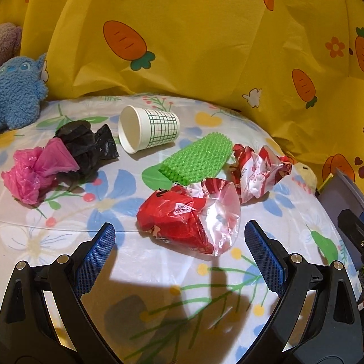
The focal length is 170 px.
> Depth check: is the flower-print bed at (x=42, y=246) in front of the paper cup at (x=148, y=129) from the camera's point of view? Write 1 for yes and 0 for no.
1
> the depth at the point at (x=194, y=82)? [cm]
37.0
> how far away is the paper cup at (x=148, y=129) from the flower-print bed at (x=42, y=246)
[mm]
187
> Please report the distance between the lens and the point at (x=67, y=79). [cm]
24.5
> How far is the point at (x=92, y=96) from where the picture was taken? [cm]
32.2
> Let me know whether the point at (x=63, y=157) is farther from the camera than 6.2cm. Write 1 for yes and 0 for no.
1
